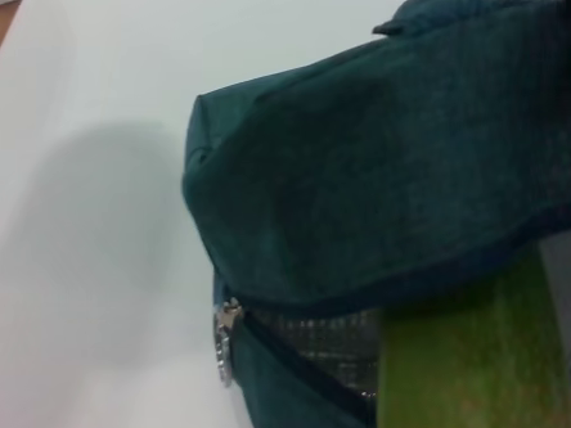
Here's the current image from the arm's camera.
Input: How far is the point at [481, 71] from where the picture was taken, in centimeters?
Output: about 17.7 centimeters
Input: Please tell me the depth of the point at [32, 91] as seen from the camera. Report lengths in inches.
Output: about 17.4 inches
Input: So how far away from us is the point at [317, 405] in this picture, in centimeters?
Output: about 22.4 centimeters
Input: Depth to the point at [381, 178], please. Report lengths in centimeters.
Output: about 18.5 centimeters
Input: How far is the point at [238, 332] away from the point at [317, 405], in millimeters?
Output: about 48 millimeters
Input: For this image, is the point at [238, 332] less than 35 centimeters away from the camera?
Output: yes
